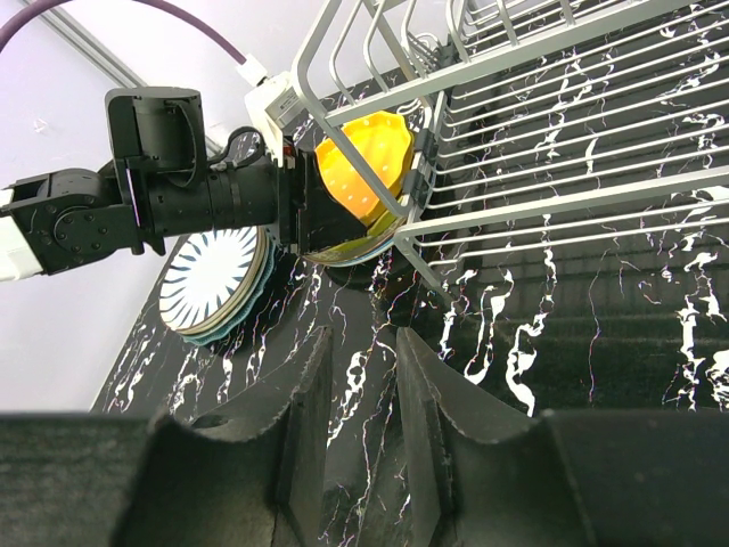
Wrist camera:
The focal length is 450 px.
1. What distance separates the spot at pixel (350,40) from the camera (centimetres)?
Looks like 71.7 cm.
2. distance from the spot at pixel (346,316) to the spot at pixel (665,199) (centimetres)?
Roughly 32.7 cm.
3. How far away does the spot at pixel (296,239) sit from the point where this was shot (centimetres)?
Depth: 41.7 cm.
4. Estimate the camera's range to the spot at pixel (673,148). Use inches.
Approximately 15.2 in.
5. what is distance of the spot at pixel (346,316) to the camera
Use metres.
0.511 m or so.
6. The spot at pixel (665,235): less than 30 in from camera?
Yes.
